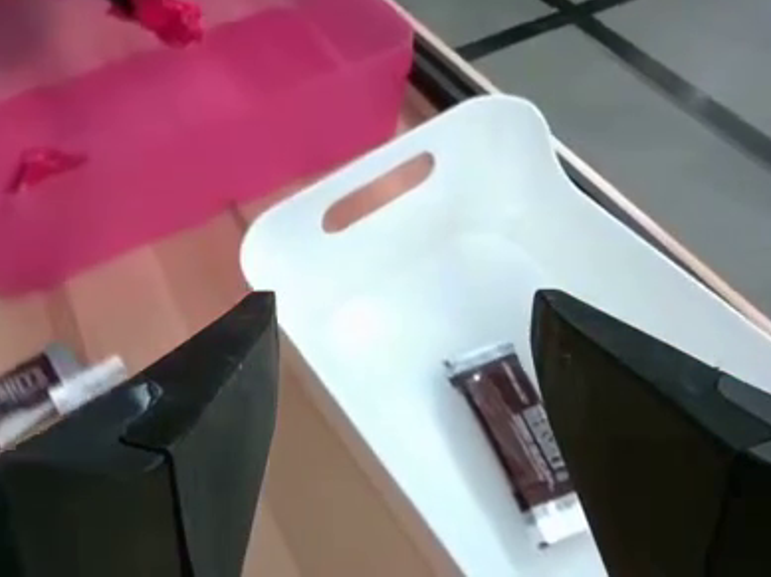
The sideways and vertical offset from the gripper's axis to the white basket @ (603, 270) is 3.6 inches to the right and 2.4 inches down.
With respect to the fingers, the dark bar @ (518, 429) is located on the right.
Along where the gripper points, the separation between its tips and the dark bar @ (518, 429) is 4.2 inches.
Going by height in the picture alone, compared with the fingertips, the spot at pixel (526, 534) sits lower.
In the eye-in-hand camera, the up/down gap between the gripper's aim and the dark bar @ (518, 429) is 4.2 inches down.
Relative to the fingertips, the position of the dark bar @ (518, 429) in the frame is lower.
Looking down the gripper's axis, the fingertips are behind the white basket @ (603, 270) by 5.8 inches.
